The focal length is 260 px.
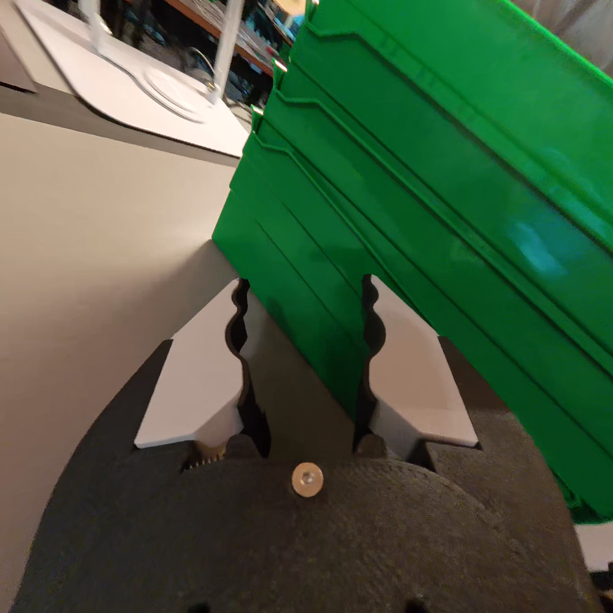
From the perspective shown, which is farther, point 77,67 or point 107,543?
point 77,67

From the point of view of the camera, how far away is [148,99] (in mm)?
272

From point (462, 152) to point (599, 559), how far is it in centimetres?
25.6

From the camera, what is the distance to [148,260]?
6.64 inches

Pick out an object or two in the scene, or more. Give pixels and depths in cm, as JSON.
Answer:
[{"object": "pale desk", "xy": [99, 232], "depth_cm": 15.8}]

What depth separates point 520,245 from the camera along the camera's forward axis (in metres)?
0.11

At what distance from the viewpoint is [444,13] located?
0.344 feet

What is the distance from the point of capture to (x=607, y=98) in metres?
0.09

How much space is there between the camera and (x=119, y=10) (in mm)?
1143

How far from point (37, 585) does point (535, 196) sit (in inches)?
6.94

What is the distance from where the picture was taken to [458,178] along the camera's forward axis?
0.386ft

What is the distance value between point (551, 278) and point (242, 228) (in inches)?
7.07

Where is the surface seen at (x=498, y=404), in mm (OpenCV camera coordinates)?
(51, 26, 69)

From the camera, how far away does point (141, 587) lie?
38 mm

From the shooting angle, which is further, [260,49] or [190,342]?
[260,49]

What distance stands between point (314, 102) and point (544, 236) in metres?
0.13

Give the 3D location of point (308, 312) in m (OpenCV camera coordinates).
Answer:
(0.001, 0.004, 0.186)
